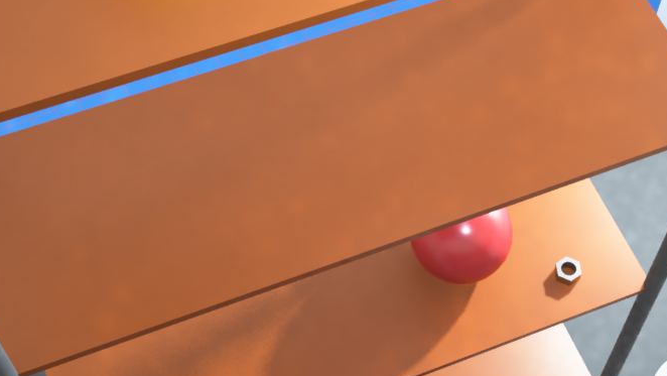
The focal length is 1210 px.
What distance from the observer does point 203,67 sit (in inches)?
93.84

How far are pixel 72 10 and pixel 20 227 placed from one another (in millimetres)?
253

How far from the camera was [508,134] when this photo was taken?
782mm

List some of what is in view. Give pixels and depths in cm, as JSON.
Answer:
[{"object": "nut", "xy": [570, 265], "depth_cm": 99.4}]

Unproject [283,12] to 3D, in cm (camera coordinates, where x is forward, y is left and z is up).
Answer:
(53.0, 2.2, 7.7)

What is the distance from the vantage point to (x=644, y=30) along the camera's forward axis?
2.706 feet

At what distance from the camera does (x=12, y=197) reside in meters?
0.76

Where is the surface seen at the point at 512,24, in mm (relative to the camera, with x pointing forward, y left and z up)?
(828, -123, 112)

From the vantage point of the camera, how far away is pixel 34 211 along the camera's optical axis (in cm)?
75.6

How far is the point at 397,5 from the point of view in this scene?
8.070 ft

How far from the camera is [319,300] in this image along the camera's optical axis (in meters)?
0.99

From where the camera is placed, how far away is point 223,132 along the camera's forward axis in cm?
78.5
